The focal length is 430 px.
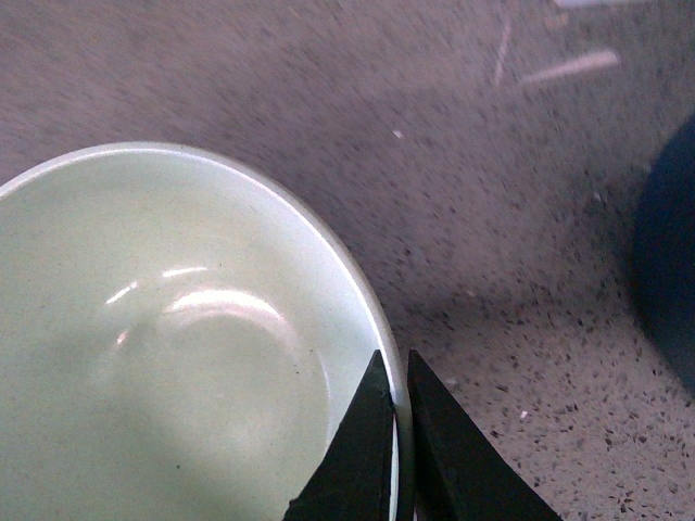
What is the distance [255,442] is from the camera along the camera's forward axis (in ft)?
0.457

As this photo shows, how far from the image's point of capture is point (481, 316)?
17.1 cm

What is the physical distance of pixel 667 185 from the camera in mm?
162

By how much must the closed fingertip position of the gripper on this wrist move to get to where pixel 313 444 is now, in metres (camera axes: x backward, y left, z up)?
(-0.035, 0.019, -0.034)

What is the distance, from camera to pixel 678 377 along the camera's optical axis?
151 millimetres

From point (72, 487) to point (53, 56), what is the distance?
25.9 centimetres

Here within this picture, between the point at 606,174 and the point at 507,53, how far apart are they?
70 millimetres

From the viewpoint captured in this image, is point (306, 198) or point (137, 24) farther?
point (137, 24)

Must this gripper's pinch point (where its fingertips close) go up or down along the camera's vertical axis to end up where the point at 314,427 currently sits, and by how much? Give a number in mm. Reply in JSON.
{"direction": "down", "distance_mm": 28}

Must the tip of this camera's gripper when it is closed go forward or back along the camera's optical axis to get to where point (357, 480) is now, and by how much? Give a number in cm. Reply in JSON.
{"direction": "back", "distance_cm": 3.8}

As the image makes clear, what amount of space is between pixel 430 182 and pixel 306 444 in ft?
0.387

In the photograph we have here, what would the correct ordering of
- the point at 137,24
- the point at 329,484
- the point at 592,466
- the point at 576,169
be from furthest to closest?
1. the point at 137,24
2. the point at 576,169
3. the point at 592,466
4. the point at 329,484

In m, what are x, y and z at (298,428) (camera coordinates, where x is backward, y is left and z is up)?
(-0.137, 0.016, -0.052)

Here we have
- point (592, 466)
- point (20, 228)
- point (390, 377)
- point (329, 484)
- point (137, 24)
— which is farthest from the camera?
point (137, 24)

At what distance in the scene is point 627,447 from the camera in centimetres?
15.0

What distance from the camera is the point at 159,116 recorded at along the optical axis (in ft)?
0.774

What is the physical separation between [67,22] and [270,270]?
10.11 inches

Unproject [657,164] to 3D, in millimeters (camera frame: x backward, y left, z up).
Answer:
(-166, -120, 39)

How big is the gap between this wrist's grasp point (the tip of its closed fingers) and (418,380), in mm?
16

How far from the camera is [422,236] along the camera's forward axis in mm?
185

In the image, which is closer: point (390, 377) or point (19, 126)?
point (390, 377)

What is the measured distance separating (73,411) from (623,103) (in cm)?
23.6

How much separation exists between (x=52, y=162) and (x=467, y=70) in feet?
0.558

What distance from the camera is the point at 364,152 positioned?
0.658ft

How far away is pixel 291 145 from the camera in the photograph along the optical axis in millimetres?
211

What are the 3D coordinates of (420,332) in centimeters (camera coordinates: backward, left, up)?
(-17.6, -2.9, -2.7)

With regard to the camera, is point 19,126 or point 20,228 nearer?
point 20,228
